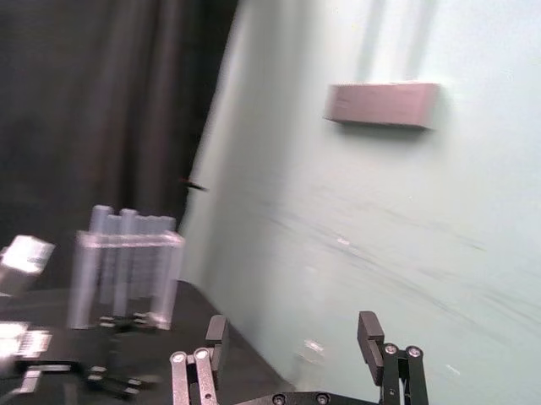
**Question:** am i right that the point at (491, 267) is further from camera than the point at (300, 291)
**Answer:** no

**Question:** depth of the point at (187, 332)
(in inches) Digits only.
**Answer:** 25.0

**Question:** Which one is deeper in the image, the point at (248, 128) or the point at (434, 388)?
**Answer:** point at (248, 128)

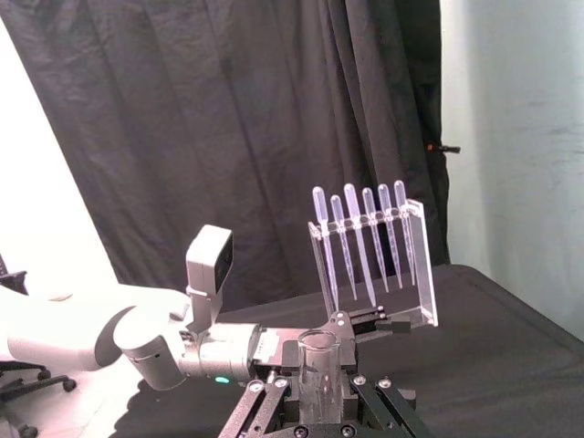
**Question:** am i right that the point at (241, 178) is further from camera than the point at (438, 46)
**Answer:** yes

**Question:** depth of the point at (145, 164)
(in inches) Digits only.
**Answer:** 49.0

**Question:** Which one is deeper in the image, the point at (145, 189) or the point at (26, 276)?
**Answer:** point at (26, 276)

